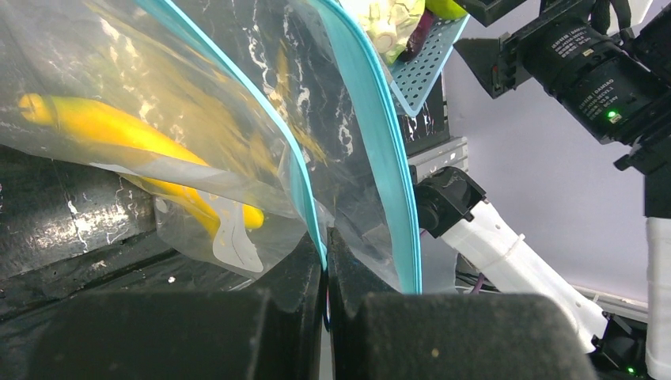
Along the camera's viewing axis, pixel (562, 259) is 64.4cm out.
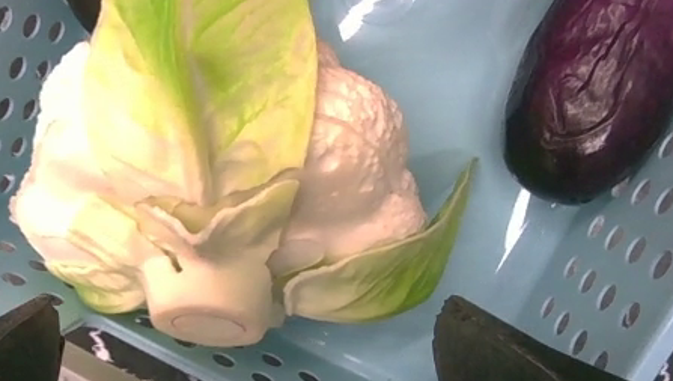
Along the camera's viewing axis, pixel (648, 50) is 19.3cm out.
